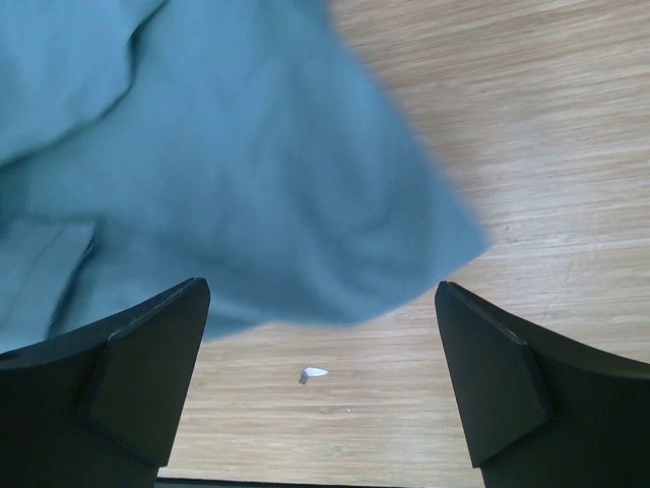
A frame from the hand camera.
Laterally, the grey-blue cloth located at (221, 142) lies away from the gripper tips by 6.6 centimetres to the left.
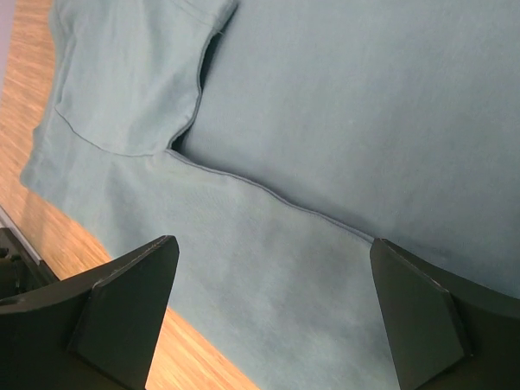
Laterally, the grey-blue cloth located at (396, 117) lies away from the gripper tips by 5.9 centimetres to the right.
